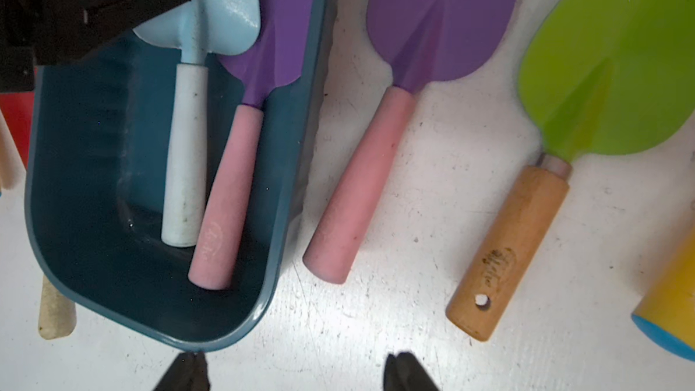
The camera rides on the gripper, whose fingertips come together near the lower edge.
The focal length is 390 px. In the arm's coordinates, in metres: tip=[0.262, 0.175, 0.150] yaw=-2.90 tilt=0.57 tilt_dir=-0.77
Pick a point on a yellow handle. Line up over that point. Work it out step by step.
Yellow handle: at (684, 315)
Where the gripper would land: (384, 248)
Error right in the picture ≈ 0.125 m
Error up in the picture ≈ -0.008 m
Picture right, in the arm's axes = (cos(yaw), sin(yaw)) = (cos(-2.90), sin(-2.90)) = (-0.971, -0.239)
Picture up, in the arm's axes = (-sin(yaw), cos(yaw)) = (0.239, -0.971)
Move = error right × picture right + error up × picture up = 0.125 × (-0.971, -0.239) + (-0.008) × (0.239, -0.971) = (-0.123, -0.022) m
Target = tip + move = (0.262, 0.175) + (-0.123, -0.022) = (0.139, 0.153) m
Length of the move = √((-0.123)² + (-0.022)²) = 0.125 m
Lined up already (within 0.02 m)? 0.125 ≥ 0.02, so no
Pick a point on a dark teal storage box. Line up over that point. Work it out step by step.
Dark teal storage box: at (106, 99)
Where the gripper would land: (384, 248)
Error right in the picture ≈ -0.195 m
Error up in the picture ≈ 0.087 m
Picture right, in the arm's axes = (cos(yaw), sin(yaw)) = (cos(-2.90), sin(-2.90)) = (-0.971, -0.239)
Picture up, in the arm's axes = (-sin(yaw), cos(yaw)) = (0.239, -0.971)
Move = error right × picture right + error up × picture up = -0.195 × (-0.971, -0.239) + 0.087 × (0.239, -0.971) = (0.210, -0.038) m
Target = tip + move = (0.262, 0.175) + (0.210, -0.038) = (0.472, 0.137) m
Length of the move = √(0.210² + (-0.038)²) = 0.213 m
Lined up already (within 0.02 m)? 0.213 ≥ 0.02, so no
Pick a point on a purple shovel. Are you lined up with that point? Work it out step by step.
Purple shovel: at (269, 64)
Where the gripper would land: (384, 248)
Error right in the picture ≈ -0.069 m
Error up in the picture ≈ 0.103 m
Picture right, in the arm's axes = (cos(yaw), sin(yaw)) = (cos(-2.90), sin(-2.90)) = (-0.971, -0.239)
Picture up, in the arm's axes = (-sin(yaw), cos(yaw)) = (0.239, -0.971)
Move = error right × picture right + error up × picture up = -0.069 × (-0.971, -0.239) + 0.103 × (0.239, -0.971) = (0.092, -0.084) m
Target = tip + move = (0.262, 0.175) + (0.092, -0.084) = (0.354, 0.091) m
Length of the move = √(0.092² + (-0.084)²) = 0.125 m
Lined up (within 0.02 m)? 0.125 ≥ 0.02, so no
